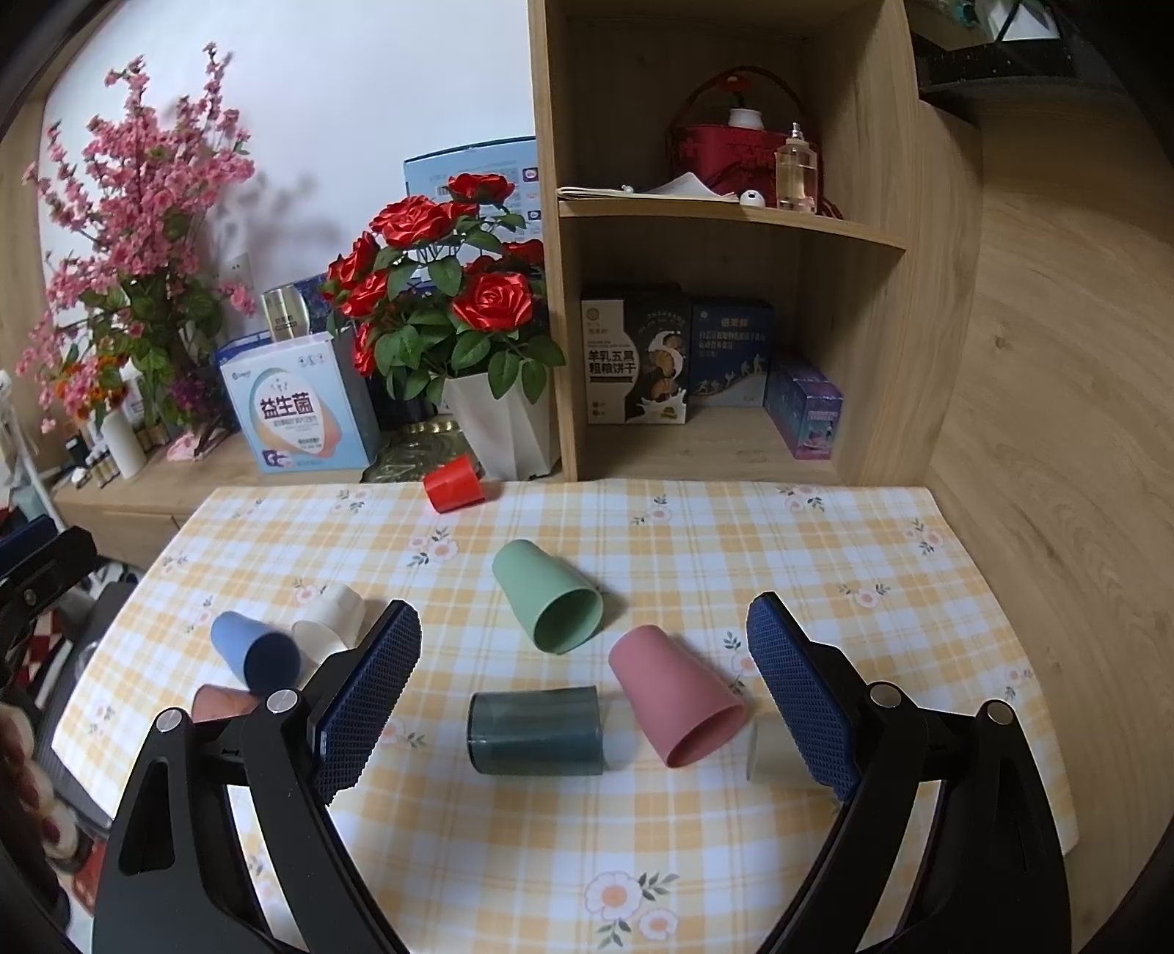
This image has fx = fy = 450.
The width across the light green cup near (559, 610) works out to 2.6 inches.
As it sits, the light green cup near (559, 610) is 2.8 inches tall.
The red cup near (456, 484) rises 2.2 inches from the tabletop.
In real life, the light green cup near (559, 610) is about 4.5 inches long.
